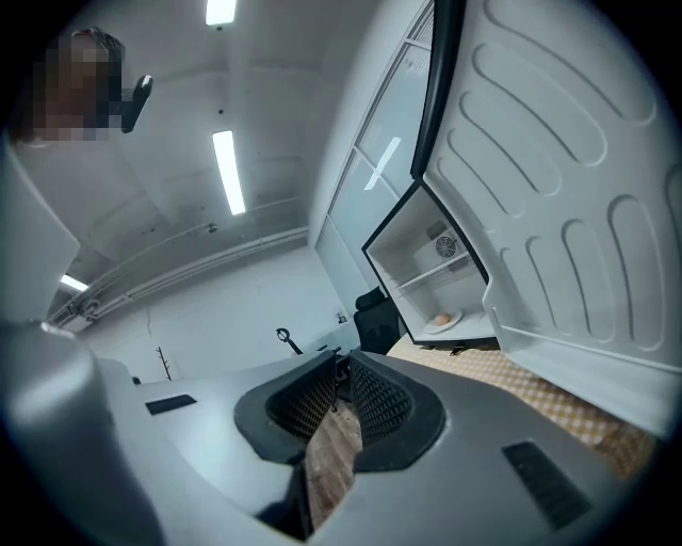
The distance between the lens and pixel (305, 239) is 3.44 meters.
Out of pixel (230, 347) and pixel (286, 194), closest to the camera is pixel (230, 347).
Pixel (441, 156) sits 0.20 meters from the camera.
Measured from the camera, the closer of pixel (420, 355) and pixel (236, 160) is pixel (420, 355).
